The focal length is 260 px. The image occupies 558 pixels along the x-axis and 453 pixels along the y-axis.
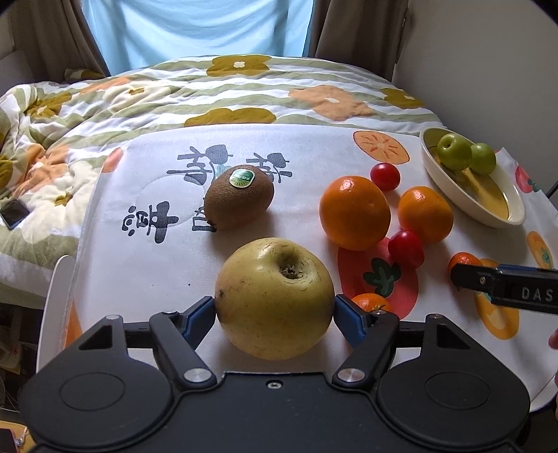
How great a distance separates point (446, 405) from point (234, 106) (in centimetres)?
81.3

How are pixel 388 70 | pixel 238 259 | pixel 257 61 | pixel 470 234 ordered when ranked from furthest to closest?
pixel 388 70 > pixel 257 61 > pixel 470 234 > pixel 238 259

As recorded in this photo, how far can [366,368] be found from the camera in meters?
0.064

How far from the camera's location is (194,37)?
1.076 meters

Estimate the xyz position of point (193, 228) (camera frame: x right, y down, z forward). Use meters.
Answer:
(-0.070, -0.012, 0.217)

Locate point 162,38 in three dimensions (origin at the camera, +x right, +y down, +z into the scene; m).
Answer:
(-0.634, -1.148, 1.026)

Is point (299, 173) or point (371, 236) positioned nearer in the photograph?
point (371, 236)

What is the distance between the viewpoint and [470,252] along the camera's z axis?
230 millimetres

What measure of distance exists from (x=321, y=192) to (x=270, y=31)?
4.840 feet

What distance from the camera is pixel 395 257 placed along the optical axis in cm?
20.5

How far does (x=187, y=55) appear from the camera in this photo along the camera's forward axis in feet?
3.781

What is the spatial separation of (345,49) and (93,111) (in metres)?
1.312

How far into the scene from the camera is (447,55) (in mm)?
771

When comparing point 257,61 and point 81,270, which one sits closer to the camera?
point 81,270

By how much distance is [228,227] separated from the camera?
0.678 ft

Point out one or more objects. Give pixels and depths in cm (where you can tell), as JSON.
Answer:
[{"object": "phone", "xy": [14, 213]}, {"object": "big yellow apple", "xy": [275, 296], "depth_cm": 11.8}, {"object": "flowered quilt", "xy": [226, 91], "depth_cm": 78.4}]

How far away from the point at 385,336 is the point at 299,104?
81.2 centimetres

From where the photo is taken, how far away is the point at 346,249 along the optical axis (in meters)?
0.217
